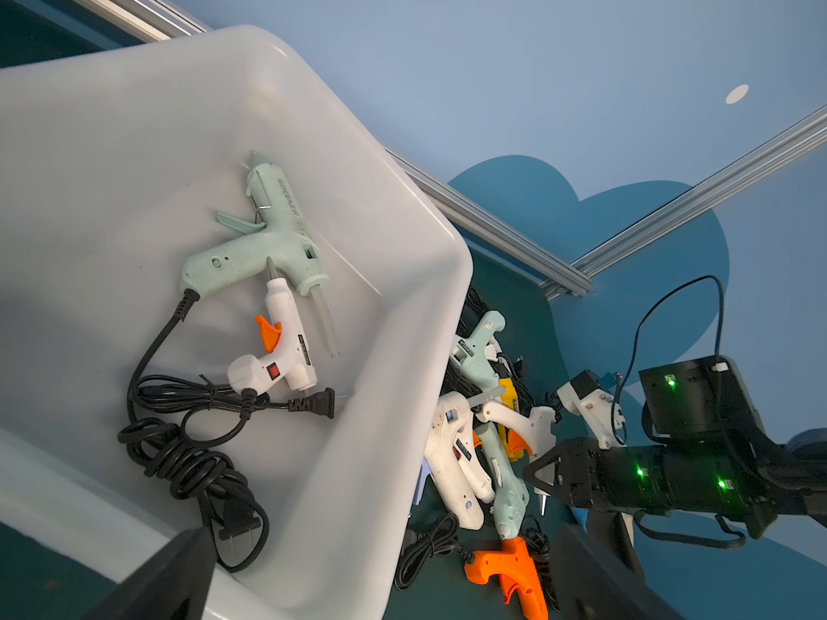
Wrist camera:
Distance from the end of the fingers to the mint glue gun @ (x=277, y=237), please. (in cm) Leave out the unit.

29.6

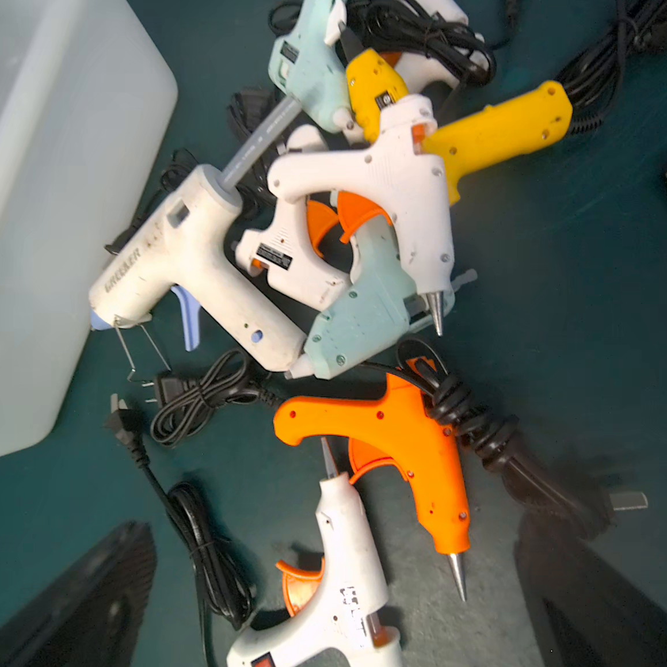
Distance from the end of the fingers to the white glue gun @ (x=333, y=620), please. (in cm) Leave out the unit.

17.6

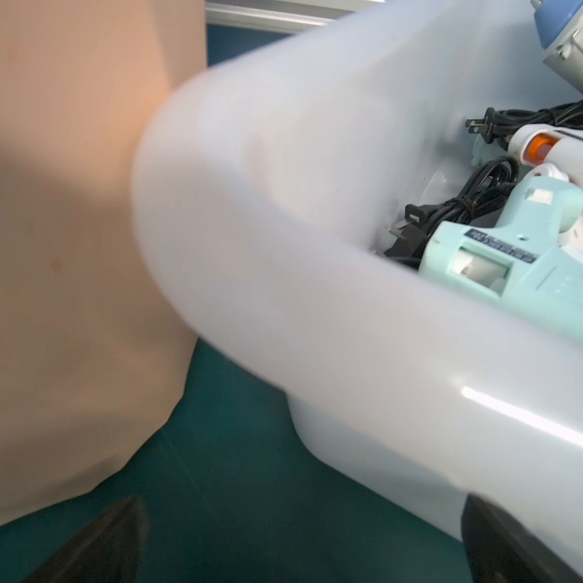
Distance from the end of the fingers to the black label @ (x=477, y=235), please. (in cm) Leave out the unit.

11.1

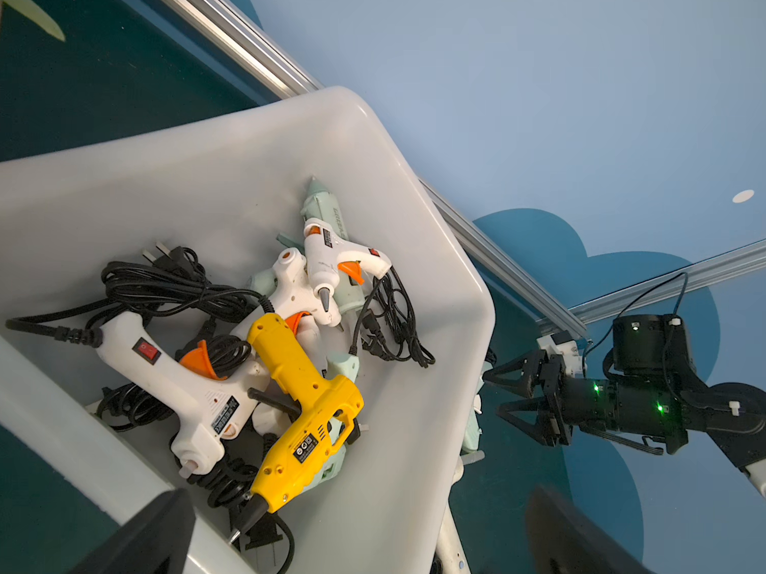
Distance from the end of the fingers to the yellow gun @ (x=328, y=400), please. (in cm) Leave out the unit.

17.1

